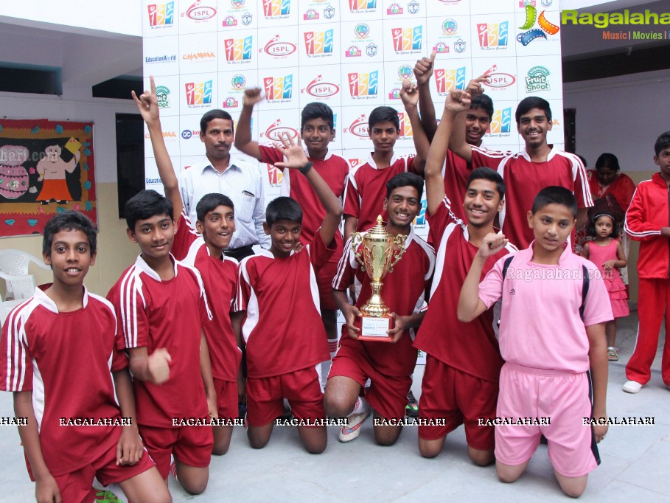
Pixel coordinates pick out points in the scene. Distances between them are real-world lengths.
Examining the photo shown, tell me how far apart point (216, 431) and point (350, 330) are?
88 centimetres

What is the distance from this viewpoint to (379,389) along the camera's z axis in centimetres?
323

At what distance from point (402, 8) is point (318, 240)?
2.45 metres

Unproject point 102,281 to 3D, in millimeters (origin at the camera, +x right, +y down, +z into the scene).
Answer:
(-2975, 381, 7570)

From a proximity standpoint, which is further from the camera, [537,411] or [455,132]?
[455,132]

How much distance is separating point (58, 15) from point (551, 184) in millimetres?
4241

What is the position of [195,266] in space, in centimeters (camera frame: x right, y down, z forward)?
(-73, 8, 311)

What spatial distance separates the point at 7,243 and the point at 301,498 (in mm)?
5503

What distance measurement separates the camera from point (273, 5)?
195 inches

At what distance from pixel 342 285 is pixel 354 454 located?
0.90 m

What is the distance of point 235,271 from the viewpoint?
3.23 meters

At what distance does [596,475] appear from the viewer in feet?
9.51

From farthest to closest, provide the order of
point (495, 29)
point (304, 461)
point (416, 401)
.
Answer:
1. point (495, 29)
2. point (416, 401)
3. point (304, 461)

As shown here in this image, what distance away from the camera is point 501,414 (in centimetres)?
282

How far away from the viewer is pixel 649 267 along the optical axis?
415cm

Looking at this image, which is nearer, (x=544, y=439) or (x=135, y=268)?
(x=135, y=268)

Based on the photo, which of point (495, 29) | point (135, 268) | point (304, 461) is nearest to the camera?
point (135, 268)

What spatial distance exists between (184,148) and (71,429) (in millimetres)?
3383

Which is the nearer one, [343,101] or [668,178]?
[668,178]

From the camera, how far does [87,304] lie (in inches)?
89.9

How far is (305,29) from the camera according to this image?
488cm

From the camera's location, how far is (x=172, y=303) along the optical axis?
2.58 m

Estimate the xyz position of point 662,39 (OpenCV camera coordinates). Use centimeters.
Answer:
(323, -210, 601)
